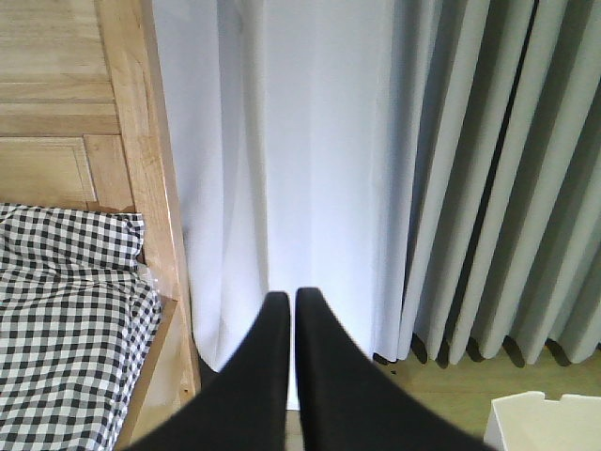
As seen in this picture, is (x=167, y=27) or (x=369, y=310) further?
(x=369, y=310)

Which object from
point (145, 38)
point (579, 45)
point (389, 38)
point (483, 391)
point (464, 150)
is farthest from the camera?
point (483, 391)

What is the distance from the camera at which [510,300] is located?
3.915 feet

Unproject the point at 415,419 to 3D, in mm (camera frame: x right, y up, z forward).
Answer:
(17, -30, 66)

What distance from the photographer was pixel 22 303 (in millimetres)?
683

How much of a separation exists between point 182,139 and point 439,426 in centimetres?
87.1

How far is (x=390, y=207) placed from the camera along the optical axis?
3.427 ft

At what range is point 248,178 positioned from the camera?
2.959ft

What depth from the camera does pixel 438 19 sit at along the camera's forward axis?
2.885ft

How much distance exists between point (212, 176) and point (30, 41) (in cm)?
37.5

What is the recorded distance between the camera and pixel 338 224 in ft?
3.096

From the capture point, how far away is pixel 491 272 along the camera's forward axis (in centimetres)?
119.1

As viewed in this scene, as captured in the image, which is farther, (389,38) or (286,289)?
(286,289)

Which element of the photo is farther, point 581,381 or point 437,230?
point 581,381

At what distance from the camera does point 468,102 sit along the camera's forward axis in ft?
3.263

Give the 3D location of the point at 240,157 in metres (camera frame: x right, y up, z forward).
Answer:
(-0.098, 0.096, 0.902)

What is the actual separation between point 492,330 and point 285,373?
1.305 m

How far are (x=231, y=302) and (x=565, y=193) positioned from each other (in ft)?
2.646

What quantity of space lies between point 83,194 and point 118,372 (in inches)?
13.25

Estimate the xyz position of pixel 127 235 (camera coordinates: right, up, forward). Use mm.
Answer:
(-291, -50, 829)

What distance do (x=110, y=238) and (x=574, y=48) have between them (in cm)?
93.4

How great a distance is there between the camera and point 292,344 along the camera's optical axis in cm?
10.9

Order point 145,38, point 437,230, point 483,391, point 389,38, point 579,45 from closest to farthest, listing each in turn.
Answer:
point 145,38 < point 389,38 < point 579,45 < point 437,230 < point 483,391
